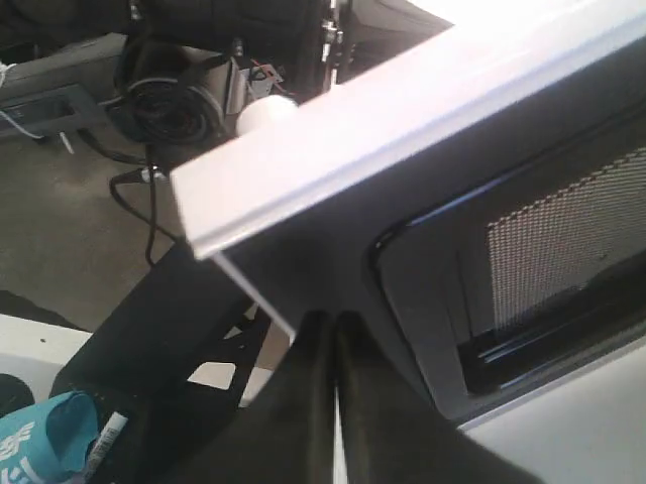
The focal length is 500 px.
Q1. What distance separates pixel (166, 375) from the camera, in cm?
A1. Around 38 cm

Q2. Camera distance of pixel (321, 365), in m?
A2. Around 0.09 m

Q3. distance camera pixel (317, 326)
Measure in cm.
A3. Around 11 cm

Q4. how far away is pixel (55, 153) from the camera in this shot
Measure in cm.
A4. Around 175 cm

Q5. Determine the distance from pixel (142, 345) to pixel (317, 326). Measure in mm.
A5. Around 306 mm

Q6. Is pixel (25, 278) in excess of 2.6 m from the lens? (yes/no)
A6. No

